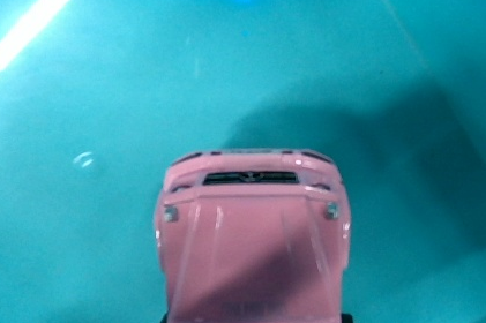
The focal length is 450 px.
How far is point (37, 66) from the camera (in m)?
0.14
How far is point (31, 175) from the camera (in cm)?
15.7
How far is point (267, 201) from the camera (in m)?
0.11
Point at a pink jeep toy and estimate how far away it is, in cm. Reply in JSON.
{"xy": [253, 223], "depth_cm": 10.8}
